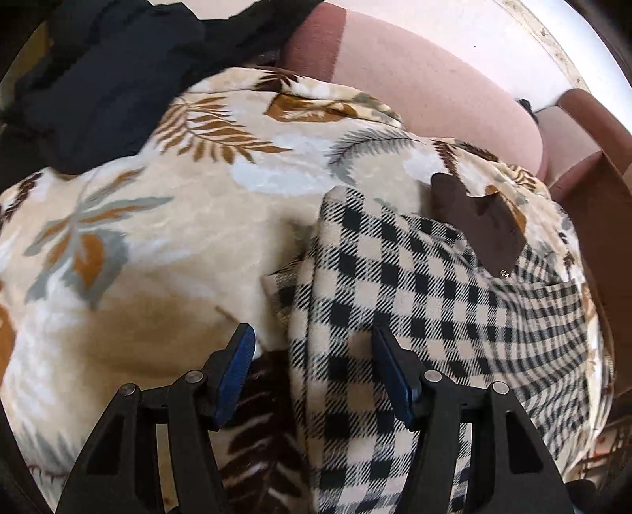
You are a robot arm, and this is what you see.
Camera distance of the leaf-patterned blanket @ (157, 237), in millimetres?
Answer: Approx. 142 millimetres.
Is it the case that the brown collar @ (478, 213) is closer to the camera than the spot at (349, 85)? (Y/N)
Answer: Y.
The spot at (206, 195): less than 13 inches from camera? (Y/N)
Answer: Y.
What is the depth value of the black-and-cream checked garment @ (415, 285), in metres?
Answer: Approx. 0.140 metres.
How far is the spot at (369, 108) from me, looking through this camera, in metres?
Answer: Approx. 0.358 metres.
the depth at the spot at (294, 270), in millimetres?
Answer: Approx. 164 millimetres.
